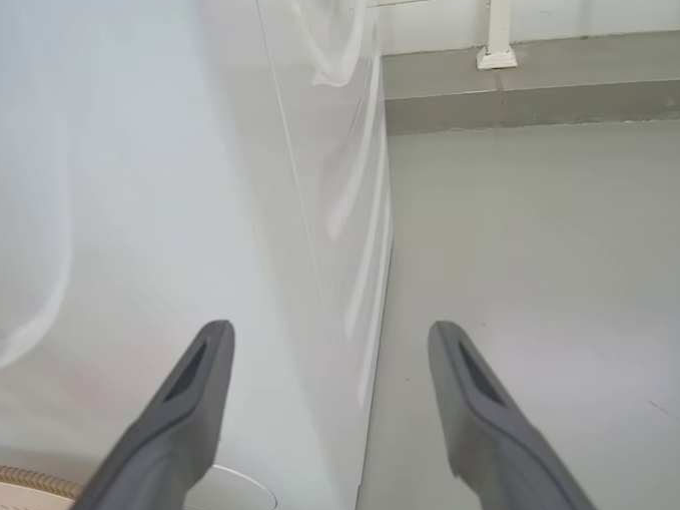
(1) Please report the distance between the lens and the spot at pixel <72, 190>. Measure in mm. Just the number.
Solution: 199
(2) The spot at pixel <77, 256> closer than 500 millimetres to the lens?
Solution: Yes
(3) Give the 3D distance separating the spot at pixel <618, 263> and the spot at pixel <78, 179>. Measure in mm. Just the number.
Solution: 641
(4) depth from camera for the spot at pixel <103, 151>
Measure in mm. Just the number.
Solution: 184
